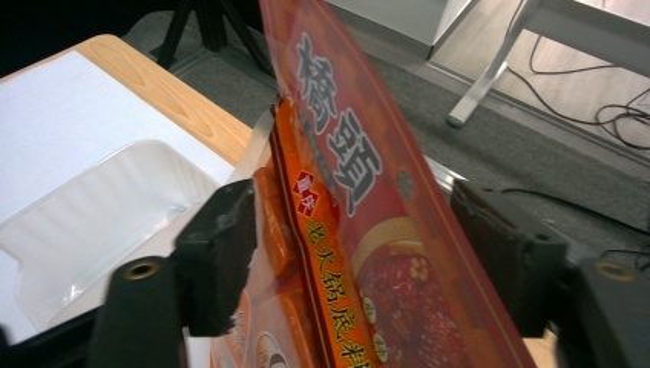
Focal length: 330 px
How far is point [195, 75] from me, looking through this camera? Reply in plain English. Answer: Measured from the camera, point [195, 75] is 140.2 cm away.
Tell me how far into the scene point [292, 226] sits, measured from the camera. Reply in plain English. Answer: The scene depth at point [292, 226] is 15.1 cm.
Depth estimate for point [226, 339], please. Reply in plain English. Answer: The estimated depth of point [226, 339] from the camera is 20.7 cm.
